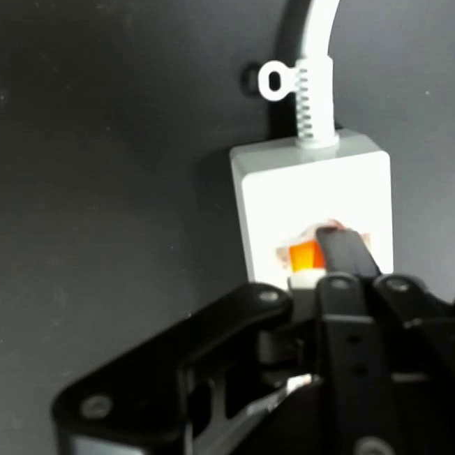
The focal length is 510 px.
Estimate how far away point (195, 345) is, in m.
0.101
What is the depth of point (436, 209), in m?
0.217
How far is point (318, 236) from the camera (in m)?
0.163
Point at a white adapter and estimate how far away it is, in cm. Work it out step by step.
Location: (306, 188)
Edge pixels: (239, 219), (390, 197)
Span in pixels = sqrt((390 - 239)**2 + (219 - 197)**2) = 153 px
Actual span ~ 5.1 cm
Distance = focal length * actual span / span in pixels = 510 * 5.1 / 153 = 17.0 cm
